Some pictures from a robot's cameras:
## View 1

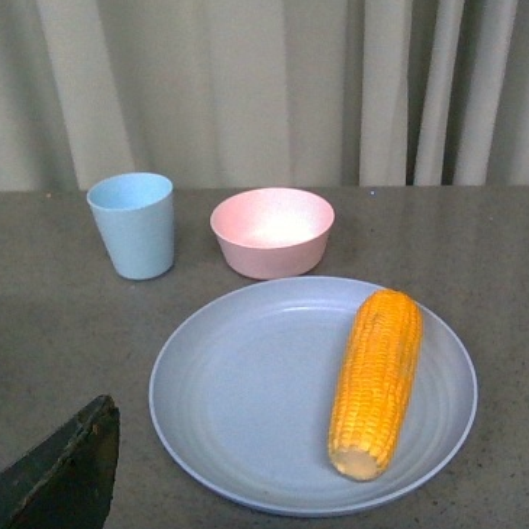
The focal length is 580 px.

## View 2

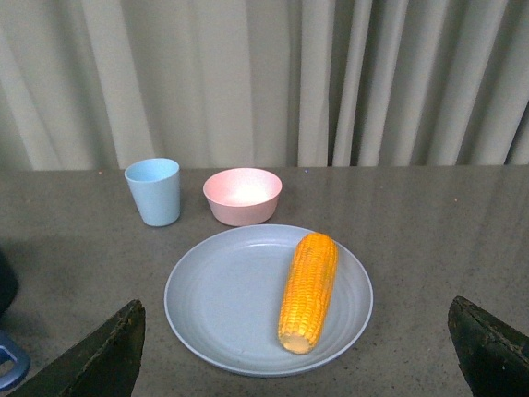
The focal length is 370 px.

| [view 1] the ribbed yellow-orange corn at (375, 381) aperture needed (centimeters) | 4.8 |
